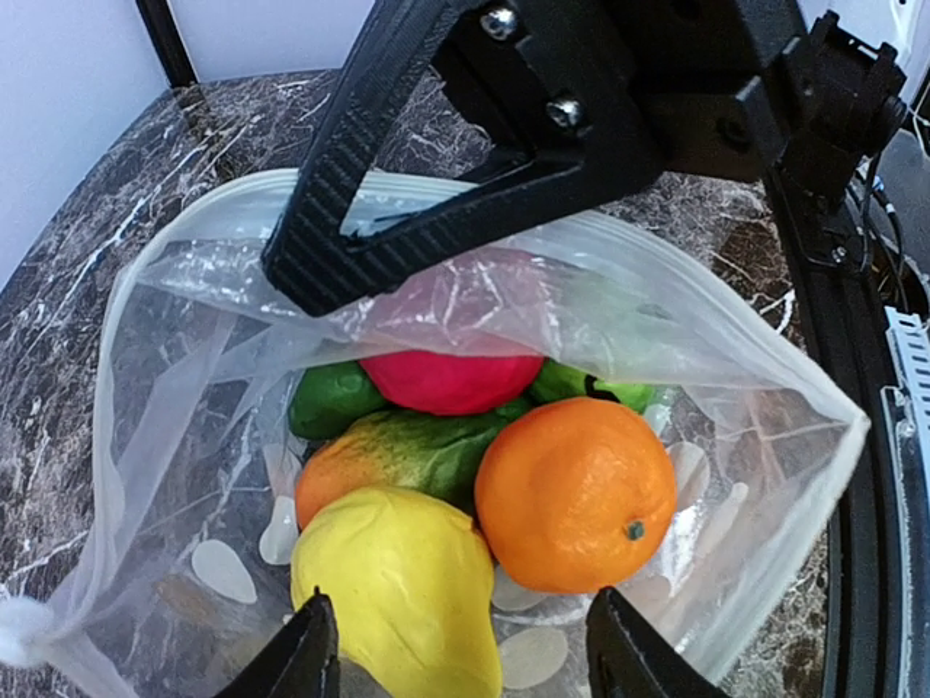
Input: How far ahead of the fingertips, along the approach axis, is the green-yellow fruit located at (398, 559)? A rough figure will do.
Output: About 3 centimeters.
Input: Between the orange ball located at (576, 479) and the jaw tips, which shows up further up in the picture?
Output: In the picture, the orange ball located at (576, 479) appears further up.
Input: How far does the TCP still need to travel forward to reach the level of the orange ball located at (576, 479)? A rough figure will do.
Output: About 5 centimeters, forward only.
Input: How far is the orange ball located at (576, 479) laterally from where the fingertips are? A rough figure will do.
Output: 3 centimeters to the right, more or less.
